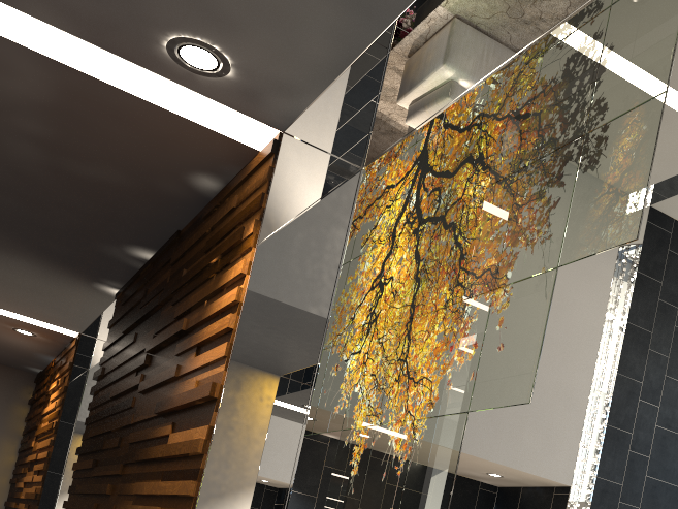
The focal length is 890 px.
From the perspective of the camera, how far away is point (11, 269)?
5752 mm

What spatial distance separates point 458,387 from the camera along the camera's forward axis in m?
4.03

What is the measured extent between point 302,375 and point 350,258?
2.84 m

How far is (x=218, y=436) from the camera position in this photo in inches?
114

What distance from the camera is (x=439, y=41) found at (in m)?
2.56

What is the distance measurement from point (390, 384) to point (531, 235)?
119 centimetres

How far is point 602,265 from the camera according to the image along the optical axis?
9376mm

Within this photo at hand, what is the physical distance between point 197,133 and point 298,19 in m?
0.89

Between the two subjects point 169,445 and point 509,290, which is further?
point 509,290

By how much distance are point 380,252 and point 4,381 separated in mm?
5524

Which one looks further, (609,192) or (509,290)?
(509,290)

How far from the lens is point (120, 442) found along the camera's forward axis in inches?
167

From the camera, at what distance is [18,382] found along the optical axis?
30.9 feet

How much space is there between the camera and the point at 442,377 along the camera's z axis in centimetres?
421

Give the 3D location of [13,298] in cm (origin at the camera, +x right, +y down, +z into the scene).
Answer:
(-224, 32, 647)

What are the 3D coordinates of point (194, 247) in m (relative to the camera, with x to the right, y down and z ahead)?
(-0.61, -0.02, 3.97)

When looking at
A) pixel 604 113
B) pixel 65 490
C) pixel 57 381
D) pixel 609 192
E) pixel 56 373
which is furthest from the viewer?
pixel 56 373

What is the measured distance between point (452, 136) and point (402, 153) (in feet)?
2.03

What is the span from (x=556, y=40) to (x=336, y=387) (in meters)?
2.19

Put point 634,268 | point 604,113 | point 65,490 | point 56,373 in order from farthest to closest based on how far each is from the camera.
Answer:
point 634,268, point 56,373, point 65,490, point 604,113

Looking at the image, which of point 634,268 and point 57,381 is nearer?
point 57,381

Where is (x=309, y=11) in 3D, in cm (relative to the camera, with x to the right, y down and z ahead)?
(-7, -60, 259)

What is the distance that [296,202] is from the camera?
320cm
